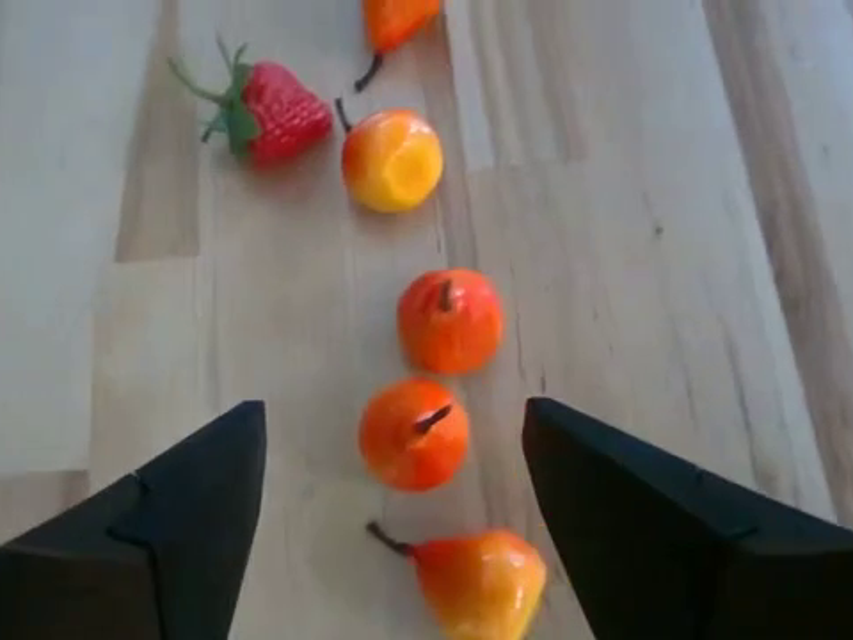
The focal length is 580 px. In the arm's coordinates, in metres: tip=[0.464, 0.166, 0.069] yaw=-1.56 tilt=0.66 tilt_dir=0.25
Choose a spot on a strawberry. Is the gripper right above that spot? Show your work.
Strawberry: pixel (278, 109)
Going straight down, the gripper lands at: (422, 437)
Error right in the picture: about -0.042 m
Error up in the picture: about 0.100 m
Picture right, in the arm's axes = (cos(yaw), sin(yaw)) = (cos(-1.56), sin(-1.56)) = (0.011, -1.000)
Picture up, in the arm's axes = (-sin(yaw), cos(yaw)) = (1.000, 0.011)
Move = error right * picture right + error up * picture up = -0.042 * (0.011, -1.000) + 0.100 * (1.000, 0.011) = (0.100, 0.043) m
Goal = tip + move = (0.464, 0.166) + (0.100, 0.043) = (0.564, 0.209) m
Distance to move = sqrt(0.100^2 + 0.043^2) = 0.109 m
Lined up (within 0.02 m)? 0.109 >= 0.02, so no
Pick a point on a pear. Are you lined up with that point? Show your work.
Pear: pixel (484, 573)
Going straight down, the gripper lands at: (422, 437)
Error right in the picture: about 0.014 m
Error up in the picture: about -0.034 m
Picture right, in the arm's axes = (cos(yaw), sin(yaw)) = (cos(-1.56), sin(-1.56)) = (0.011, -1.000)
Picture up, in the arm's axes = (-sin(yaw), cos(yaw)) = (1.000, 0.011)
Move = error right * picture right + error up * picture up = 0.014 * (0.011, -1.000) + (-0.034) * (1.000, 0.011) = (-0.034, -0.014) m
Goal = tip + move = (0.464, 0.166) + (-0.034, -0.014) = (0.430, 0.152) m
Distance to move = sqrt((-0.034)^2 + (-0.014)^2) = 0.037 m
Lined up (within 0.02 m)? 0.037 >= 0.02, so no
